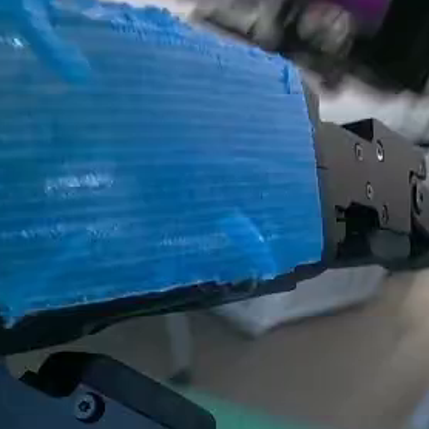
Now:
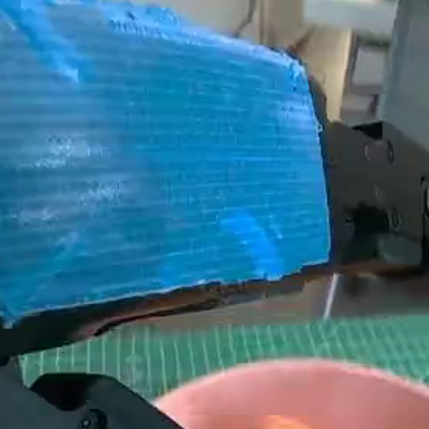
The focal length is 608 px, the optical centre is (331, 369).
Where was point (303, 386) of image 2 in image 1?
out of view
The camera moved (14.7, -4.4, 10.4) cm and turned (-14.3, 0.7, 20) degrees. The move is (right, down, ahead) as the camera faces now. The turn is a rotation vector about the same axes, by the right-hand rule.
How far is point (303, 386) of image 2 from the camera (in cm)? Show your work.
In image 1: out of view, so can't triangulate
Depth ≈ 29.9 cm
